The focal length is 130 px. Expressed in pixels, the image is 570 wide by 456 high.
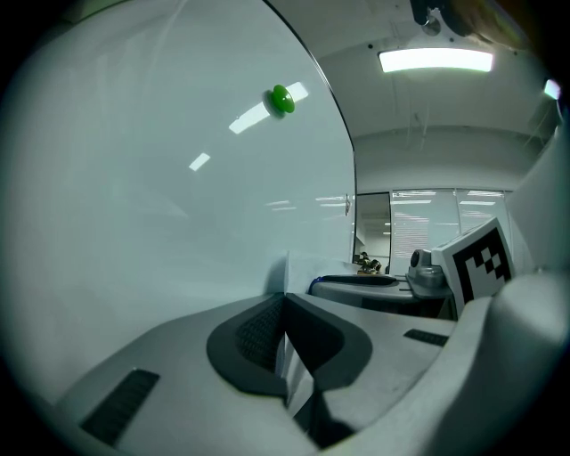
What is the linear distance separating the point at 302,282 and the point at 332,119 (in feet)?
1.135

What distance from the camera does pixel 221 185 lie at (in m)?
0.065

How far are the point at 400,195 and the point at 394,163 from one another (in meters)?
0.600

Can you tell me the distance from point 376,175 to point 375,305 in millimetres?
2693

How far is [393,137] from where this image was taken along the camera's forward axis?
6.057ft

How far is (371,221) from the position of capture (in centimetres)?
238.3

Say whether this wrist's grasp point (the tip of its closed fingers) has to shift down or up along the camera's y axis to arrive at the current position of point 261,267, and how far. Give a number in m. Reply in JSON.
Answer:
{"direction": "up", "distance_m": 0.027}

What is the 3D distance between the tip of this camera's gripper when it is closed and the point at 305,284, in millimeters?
34

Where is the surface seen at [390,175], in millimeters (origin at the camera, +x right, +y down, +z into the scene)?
(1818, -917, 1893)

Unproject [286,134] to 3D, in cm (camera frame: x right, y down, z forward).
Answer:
(0.1, -8.7, 11.0)

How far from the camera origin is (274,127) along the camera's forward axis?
9.7 cm

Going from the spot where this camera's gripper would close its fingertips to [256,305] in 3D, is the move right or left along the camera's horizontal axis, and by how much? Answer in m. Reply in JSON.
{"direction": "left", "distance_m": 0.028}

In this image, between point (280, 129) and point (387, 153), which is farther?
point (387, 153)

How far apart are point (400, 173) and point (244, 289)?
9.208 ft

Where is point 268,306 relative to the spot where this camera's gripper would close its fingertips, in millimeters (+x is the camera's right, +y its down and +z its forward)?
(-20, 2, -23)

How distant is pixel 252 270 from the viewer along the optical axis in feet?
0.271

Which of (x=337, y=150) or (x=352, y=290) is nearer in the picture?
(x=352, y=290)

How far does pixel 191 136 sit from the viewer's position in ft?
0.160

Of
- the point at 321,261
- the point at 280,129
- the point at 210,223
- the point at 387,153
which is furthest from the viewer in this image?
the point at 387,153

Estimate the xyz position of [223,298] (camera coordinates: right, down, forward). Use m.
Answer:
(-0.034, 0.039, 0.065)

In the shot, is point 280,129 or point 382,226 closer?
point 280,129

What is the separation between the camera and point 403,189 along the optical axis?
1.774m

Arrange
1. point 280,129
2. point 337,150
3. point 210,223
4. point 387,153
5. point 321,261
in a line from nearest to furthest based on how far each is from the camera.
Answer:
point 210,223 < point 280,129 < point 321,261 < point 337,150 < point 387,153

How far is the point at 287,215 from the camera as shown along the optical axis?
0.112 metres

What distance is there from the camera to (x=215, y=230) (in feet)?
0.207

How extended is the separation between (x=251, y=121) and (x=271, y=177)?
1.68 inches

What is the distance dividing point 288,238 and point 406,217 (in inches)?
99.61
